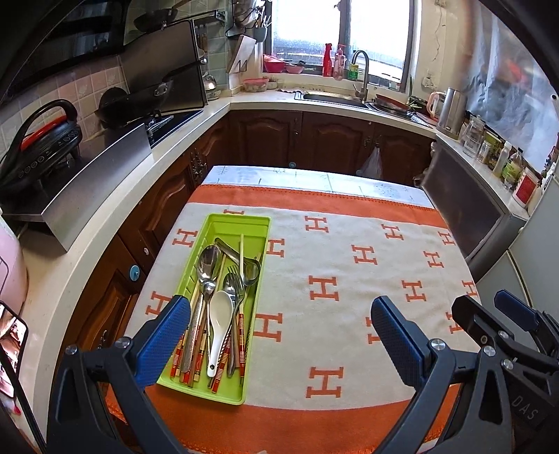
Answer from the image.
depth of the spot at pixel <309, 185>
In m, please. 0.537 m
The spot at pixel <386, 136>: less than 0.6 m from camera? no
